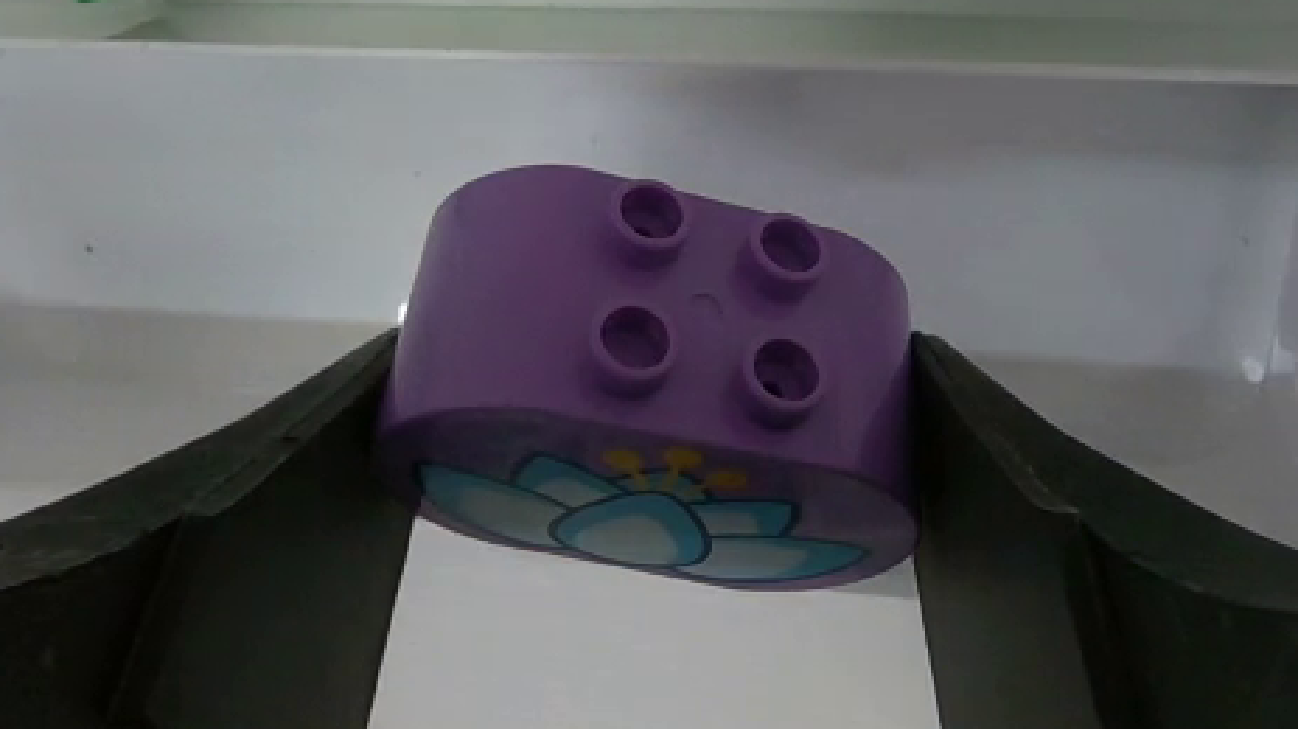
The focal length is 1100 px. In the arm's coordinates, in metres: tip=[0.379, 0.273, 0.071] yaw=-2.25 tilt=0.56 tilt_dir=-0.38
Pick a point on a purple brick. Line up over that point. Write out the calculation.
Purple brick: at (651, 379)
Going straight down, the gripper lands at: (660, 360)
Error right in the picture ≈ 0.008 m
Error up in the picture ≈ 0.015 m
Picture right, in the arm's axes = (cos(yaw), sin(yaw)) = (cos(-2.25), sin(-2.25)) = (-0.628, -0.778)
Picture up, in the arm's axes = (-sin(yaw), cos(yaw)) = (0.778, -0.628)
Move = error right · picture right + error up · picture up = 0.008 · (-0.628, -0.778) + 0.015 · (0.778, -0.628) = (0.007, -0.016) m
Goal = tip + move = (0.379, 0.273) + (0.007, -0.016) = (0.386, 0.257) m
Length of the move = √(0.007² + (-0.016)²) = 0.017 m
Lined up before the move (within 0.02 m)? 0.017 < 0.02, so yes
